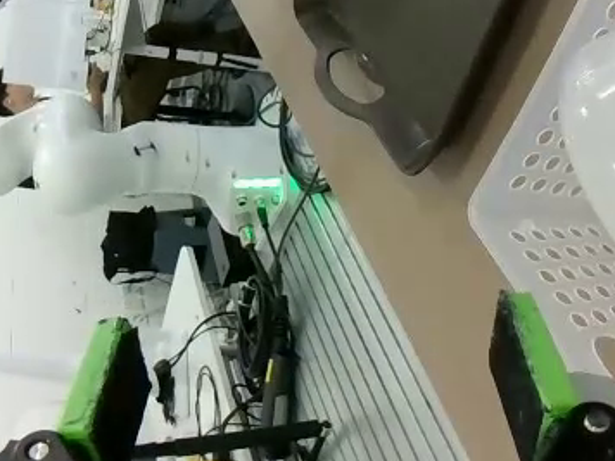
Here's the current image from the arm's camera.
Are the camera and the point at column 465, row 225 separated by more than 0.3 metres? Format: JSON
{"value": true}
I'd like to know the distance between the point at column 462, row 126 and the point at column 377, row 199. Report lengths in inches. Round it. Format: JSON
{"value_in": 5}
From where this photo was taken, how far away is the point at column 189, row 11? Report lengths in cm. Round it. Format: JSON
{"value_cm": 278}
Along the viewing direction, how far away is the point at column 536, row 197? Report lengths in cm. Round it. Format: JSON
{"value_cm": 26}
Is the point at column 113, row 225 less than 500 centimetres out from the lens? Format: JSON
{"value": true}
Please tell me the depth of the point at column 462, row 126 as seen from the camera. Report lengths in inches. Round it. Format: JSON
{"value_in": 15}
